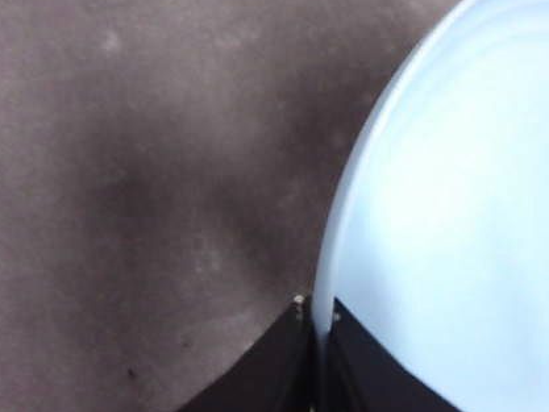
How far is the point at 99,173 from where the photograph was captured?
351mm

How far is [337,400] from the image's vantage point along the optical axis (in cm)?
10.2

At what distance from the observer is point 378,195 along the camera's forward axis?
15.1 centimetres

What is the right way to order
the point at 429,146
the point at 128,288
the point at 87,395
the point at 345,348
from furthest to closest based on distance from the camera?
the point at 128,288
the point at 87,395
the point at 429,146
the point at 345,348

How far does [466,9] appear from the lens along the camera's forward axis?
0.476 ft

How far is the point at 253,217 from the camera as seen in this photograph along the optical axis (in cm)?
34.7

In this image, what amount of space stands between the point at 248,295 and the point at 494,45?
0.683ft

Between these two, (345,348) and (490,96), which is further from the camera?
(490,96)

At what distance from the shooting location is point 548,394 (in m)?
0.18

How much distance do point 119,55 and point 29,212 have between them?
0.366 ft

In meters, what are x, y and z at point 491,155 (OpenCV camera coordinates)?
(0.062, -0.014, 0.167)

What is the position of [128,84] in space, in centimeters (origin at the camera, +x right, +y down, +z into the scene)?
(-8.9, -7.4, 37.3)

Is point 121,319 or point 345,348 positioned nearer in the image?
point 345,348

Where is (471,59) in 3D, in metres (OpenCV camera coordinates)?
(0.054, -0.040, 0.159)

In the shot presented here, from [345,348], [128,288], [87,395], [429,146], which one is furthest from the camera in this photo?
[128,288]

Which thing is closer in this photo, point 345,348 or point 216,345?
point 345,348

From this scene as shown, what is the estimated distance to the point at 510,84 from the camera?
0.17 metres

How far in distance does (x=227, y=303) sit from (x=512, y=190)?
0.19 m

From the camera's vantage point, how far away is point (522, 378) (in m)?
0.17

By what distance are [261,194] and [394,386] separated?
0.875 ft

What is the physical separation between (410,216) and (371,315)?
2.8 centimetres

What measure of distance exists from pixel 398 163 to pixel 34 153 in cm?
26.2

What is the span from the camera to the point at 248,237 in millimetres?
343
